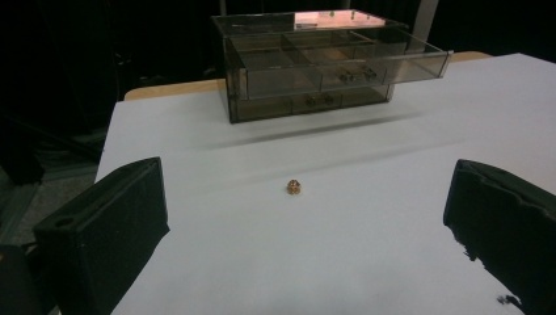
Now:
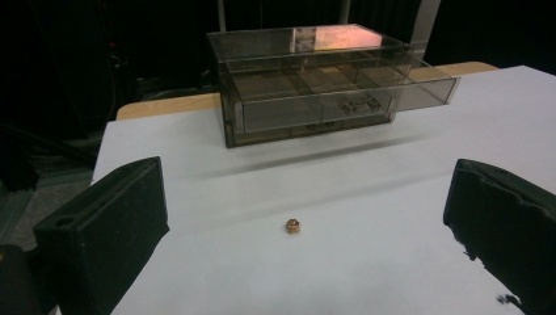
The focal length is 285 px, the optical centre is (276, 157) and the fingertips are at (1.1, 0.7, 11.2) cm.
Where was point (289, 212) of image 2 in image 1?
[290, 176]
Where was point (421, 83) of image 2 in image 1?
[416, 56]
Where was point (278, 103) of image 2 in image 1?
[280, 70]
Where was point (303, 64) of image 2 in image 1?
[304, 45]
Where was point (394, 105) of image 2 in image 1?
[389, 77]
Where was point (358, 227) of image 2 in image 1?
[357, 189]
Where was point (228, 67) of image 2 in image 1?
[232, 42]
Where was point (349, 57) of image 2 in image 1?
[348, 38]
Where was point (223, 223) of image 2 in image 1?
[227, 186]
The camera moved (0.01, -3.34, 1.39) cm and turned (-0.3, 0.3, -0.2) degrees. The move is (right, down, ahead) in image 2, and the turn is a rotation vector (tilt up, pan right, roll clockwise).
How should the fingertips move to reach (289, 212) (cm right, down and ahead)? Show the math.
Same point in image 1: (290, 176)
Lens distortion: small
Corrected for the turn = (290, 176) rotated by (0.3, -0.3, 0.2) degrees = (288, 175)
Parallax in y = 175 - 212 = -37 px
Pixels from centre = 175 - 157 = 18 px
Depth = (focal length · move down - pixels from centre · move ahead) / parallax = (285 · (-3.34) - 18 · 1.39) / (-37) = (-951.9 - 25.02) / (-37) = -976.92 / (-37) = 26.4 cm
Right of the camera = (x - centre x) · depth / focal length = (289 - 276) · 26.4 / 285 = 1.2 cm
Down from the camera = (y - centre y) · depth / focal length = (212 - 157) · 26.4 / 285 = 5.1 cm
From the fingertips = (right, down, depth) - fingertips = (1.2, 5.1, 26.4) - (1.1, 0.7, 11.2) = (0.1, 4.4, 15.2) cm
Is that point where the fingertips would close? no
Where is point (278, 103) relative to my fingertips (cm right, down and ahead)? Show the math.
Same point in image 1: (280, 70)
Lens distortion: small
Corrected for the turn = (280, 70) rotated by (0.3, -0.3, 0.2) degrees = (279, 68)
Parallax in y = 68 - 103 = -35 px
Pixels from centre = 68 - 157 = -89 px
Depth = (focal length · move down - pixels from centre · move ahead) / parallax = (285 · (-3.34) - (-89) · 1.39) / (-35) = (-951.9 - (-123.71)) / (-35) = -828.19 / (-35) = 23.7 cm
Right of the camera = (x - centre x) · depth / focal length = (278 - 276) · 23.7 / 285 = 0.2 cm
Down from the camera = (y - centre y) · depth / focal length = (103 - 157) · 23.7 / 285 = -4.5 cm
From the fingertips = (right, down, depth) - fingertips = (0.2, -4.5, 23.7) - (1.1, 0.7, 11.2) = (-0.9, -5.2, 12.5) cm
Is that point where the fingertips would close? no
